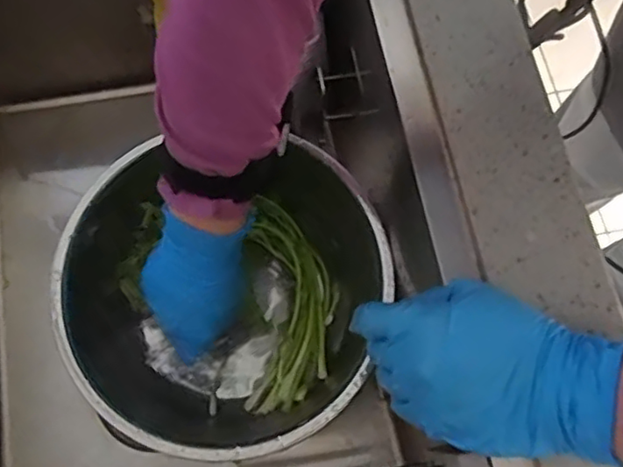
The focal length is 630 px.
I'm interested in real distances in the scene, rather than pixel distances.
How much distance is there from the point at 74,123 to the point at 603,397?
0.53 metres

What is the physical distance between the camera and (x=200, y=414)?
1.734ft

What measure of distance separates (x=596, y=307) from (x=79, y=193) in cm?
48.4

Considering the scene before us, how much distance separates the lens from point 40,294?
572 mm

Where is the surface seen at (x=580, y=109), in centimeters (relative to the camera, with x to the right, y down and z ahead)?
(32.9, -15.2, 78.4)

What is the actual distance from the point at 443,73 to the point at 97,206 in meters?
0.28

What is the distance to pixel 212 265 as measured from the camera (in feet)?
1.45

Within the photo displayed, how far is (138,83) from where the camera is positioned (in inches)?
24.36

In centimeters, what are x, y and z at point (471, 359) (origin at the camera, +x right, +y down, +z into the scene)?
(7.9, 6.2, 31.6)

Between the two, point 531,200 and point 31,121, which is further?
point 31,121

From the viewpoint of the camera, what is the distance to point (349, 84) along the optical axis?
0.55 meters

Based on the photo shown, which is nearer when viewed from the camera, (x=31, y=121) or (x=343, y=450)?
(x=343, y=450)

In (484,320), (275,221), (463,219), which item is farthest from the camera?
(275,221)

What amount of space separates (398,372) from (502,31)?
0.23 m

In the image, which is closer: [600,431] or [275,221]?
[600,431]

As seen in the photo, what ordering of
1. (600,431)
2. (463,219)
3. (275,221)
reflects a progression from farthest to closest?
1. (275,221)
2. (463,219)
3. (600,431)

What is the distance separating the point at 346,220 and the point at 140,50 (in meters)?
0.25

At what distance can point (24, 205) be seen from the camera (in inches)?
23.76

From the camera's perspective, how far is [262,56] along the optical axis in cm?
31.3

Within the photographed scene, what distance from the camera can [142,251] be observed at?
1.811ft

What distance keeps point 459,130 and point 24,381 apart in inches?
16.71

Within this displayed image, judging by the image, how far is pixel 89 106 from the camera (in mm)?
621

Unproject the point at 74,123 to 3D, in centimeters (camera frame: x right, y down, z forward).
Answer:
(-24.1, -11.2, 62.0)
